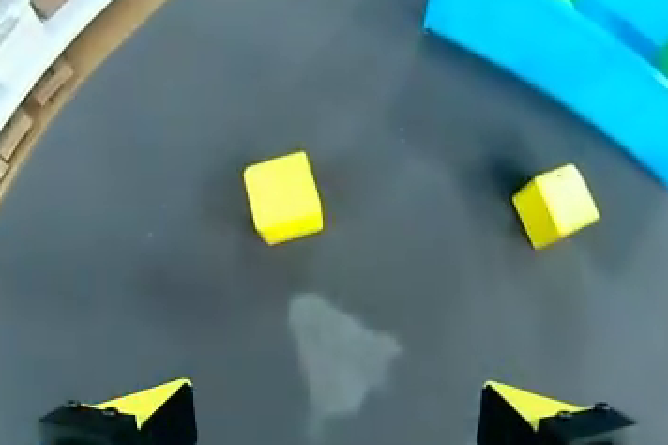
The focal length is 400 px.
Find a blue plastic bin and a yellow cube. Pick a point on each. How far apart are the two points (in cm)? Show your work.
Blue plastic bin: at (586, 46), depth ~ 16.7 cm
Yellow cube: at (282, 188), depth ~ 17.9 cm
Difference across the image ~ 18.4 cm
Depth difference = 17.9 - 16.7 = 1.2 cm
Distance = sqrt(difference across the image**2 + depth difference**2) = sqrt(18.4**2 + 1.2**2) = 18.4 cm
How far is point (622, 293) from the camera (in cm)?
19.4
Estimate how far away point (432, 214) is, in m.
0.207
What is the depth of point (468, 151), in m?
0.216
